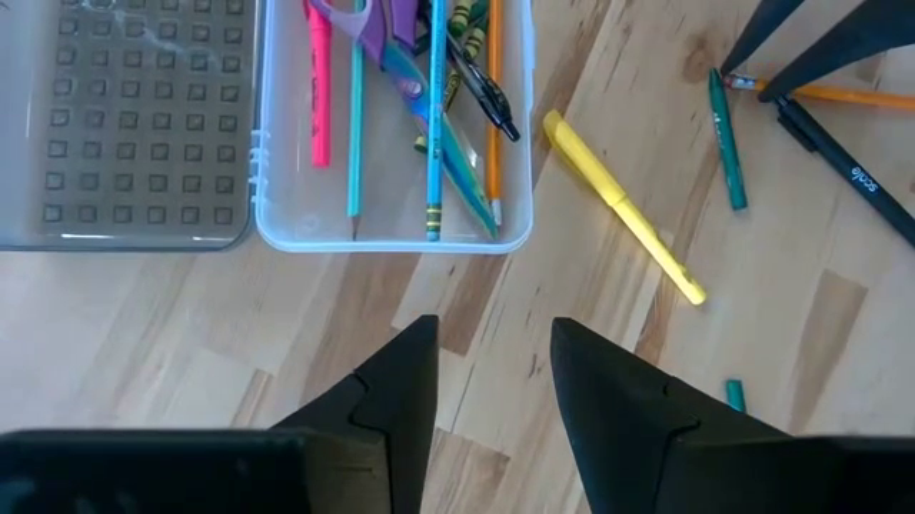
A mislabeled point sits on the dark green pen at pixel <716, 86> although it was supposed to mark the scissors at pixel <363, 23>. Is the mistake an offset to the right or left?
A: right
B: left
A
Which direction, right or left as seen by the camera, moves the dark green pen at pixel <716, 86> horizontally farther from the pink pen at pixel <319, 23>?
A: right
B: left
A
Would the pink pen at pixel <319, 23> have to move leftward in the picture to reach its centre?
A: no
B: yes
A
